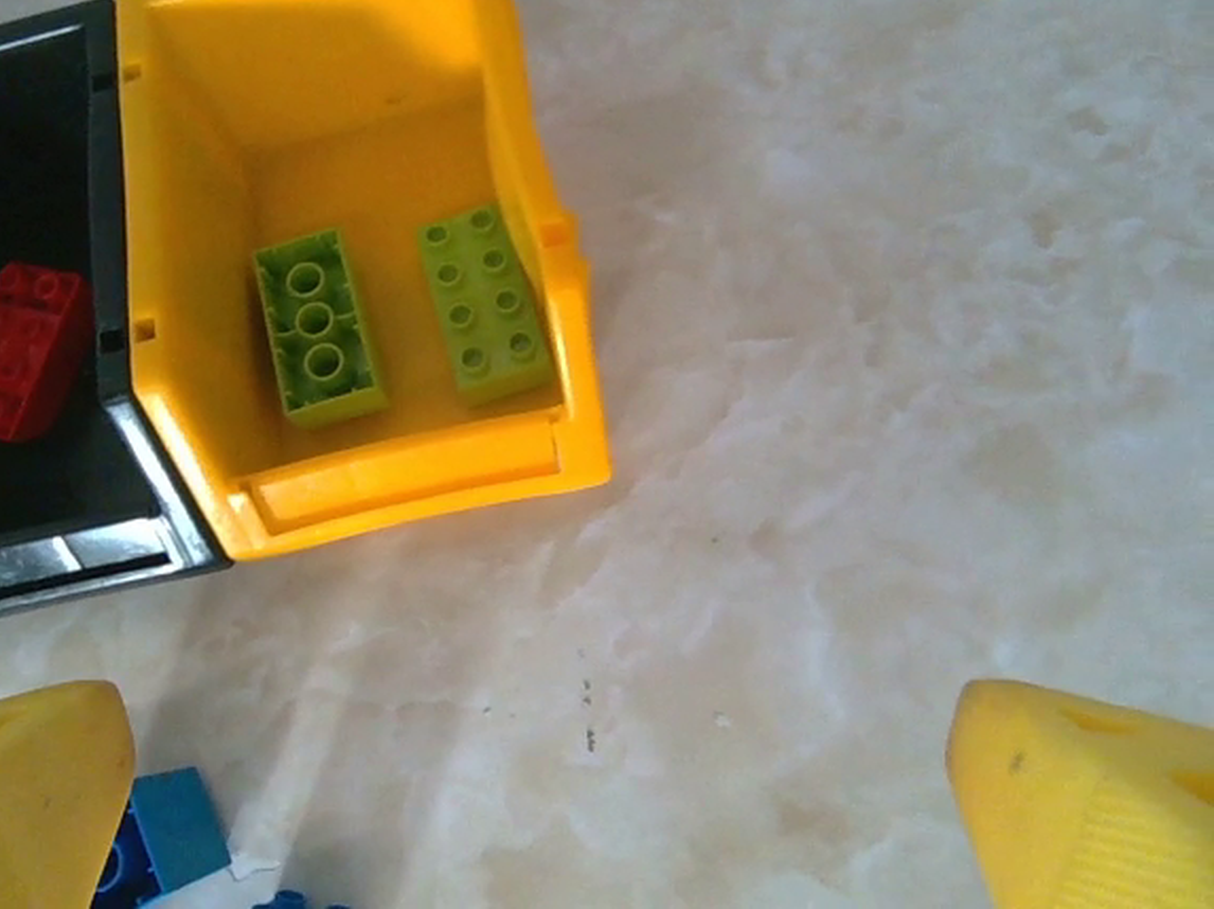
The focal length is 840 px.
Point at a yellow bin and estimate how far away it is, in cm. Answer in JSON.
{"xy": [335, 83], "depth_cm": 30.7}
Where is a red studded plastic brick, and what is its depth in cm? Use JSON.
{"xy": [7, 395], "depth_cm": 29.0}
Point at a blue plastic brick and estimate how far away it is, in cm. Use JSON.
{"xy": [170, 840], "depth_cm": 22.9}
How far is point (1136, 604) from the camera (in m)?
0.251
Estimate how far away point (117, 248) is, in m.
0.236
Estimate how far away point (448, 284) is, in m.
0.280
